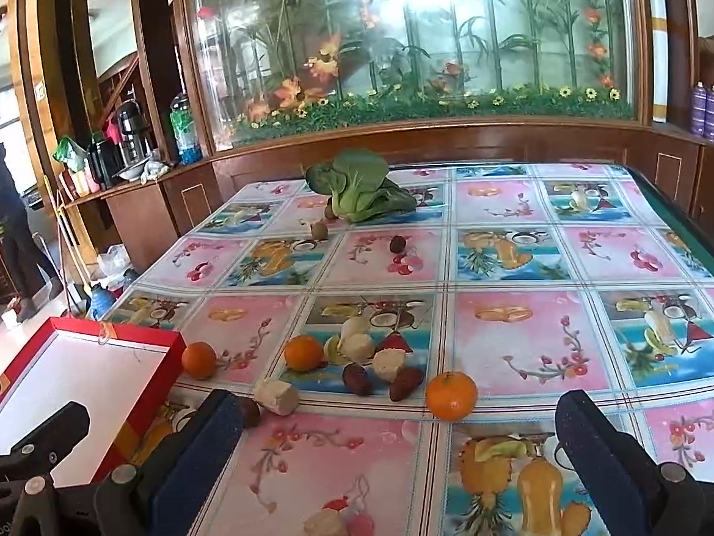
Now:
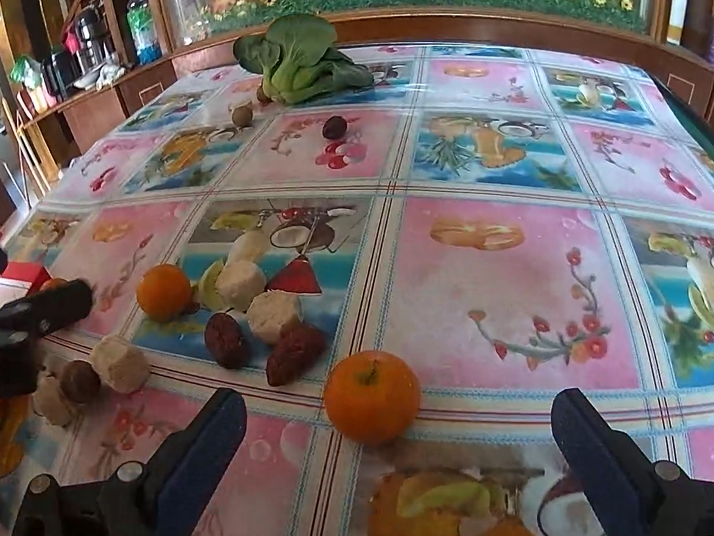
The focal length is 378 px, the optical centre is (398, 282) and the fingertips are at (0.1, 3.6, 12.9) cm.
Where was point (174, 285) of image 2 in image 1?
[314, 349]
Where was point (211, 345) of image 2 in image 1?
[349, 382]
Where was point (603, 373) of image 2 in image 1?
[585, 382]
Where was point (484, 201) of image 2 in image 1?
[506, 292]
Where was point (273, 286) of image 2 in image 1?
[380, 349]
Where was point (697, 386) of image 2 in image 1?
[650, 385]
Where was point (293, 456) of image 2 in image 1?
[410, 438]
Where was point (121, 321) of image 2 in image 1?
[262, 374]
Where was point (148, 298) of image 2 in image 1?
[295, 358]
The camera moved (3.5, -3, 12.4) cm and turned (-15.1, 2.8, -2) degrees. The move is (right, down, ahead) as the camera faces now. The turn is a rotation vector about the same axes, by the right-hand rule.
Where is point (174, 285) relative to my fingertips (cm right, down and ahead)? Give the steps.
In image 1: (314, 349)
Lens distortion: too large to triangulate
Depth by eye ~ 17.5 cm
Right of the camera ~ -11.9 cm
Down from the camera ~ 0.1 cm
Offset = (right, down, depth) - fingertips = (-11.9, 0.1, 17.5) - (0.1, 3.6, 12.9) = (-12.0, -3.5, 4.6) cm
Would closing now pinch that exact spot? no
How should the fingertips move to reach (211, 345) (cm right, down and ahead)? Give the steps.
In image 1: (349, 382)
Lens distortion: too large to triangulate
Depth by eye ~ 15.9 cm
Right of the camera ~ -8.8 cm
Down from the camera ~ 2.9 cm
Offset = (right, down, depth) - fingertips = (-8.8, 2.9, 15.9) - (0.1, 3.6, 12.9) = (-8.9, -0.7, 3.0) cm
Would closing now pinch that exact spot? no
